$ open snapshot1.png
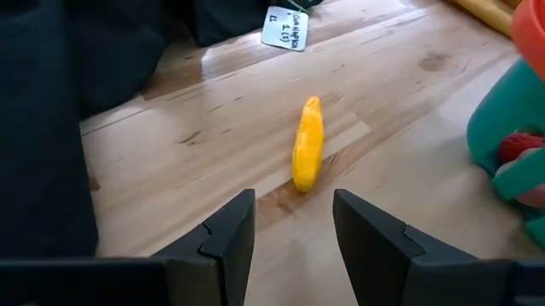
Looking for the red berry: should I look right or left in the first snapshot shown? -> Right.
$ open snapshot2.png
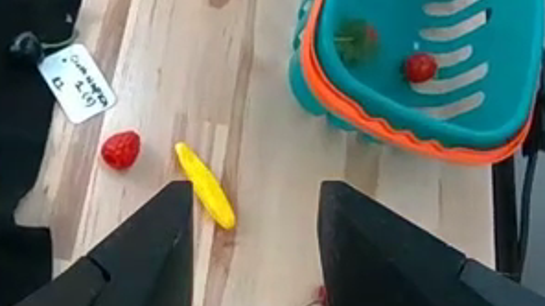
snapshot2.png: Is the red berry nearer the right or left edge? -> Left.
